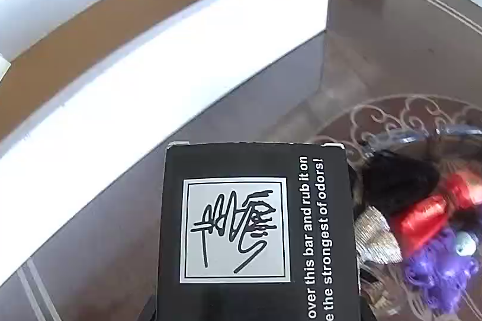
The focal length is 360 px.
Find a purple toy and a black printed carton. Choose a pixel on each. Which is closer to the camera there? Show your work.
Purple toy: at (444, 271), depth: about 22.4 cm
Black printed carton: at (257, 317), depth: about 9.9 cm
Compare the depths: 9.9 < 22.4
Closer to the camera: black printed carton
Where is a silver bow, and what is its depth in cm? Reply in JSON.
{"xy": [376, 238], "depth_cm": 22.0}
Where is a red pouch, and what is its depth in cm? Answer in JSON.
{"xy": [433, 217], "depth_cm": 23.9}
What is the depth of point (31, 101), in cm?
35.7
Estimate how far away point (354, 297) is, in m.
0.103
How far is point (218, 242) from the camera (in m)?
0.107
